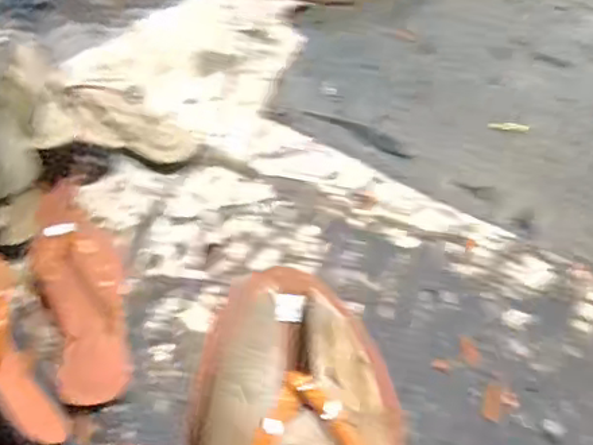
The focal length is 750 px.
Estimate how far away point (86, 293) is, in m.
0.770
